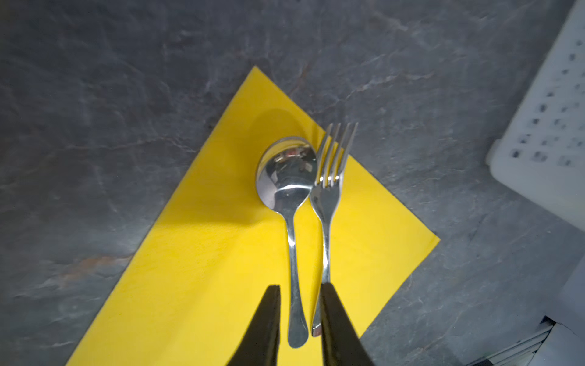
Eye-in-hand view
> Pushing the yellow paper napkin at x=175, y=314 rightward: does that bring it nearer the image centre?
yes
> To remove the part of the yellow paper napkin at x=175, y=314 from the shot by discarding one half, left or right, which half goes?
left
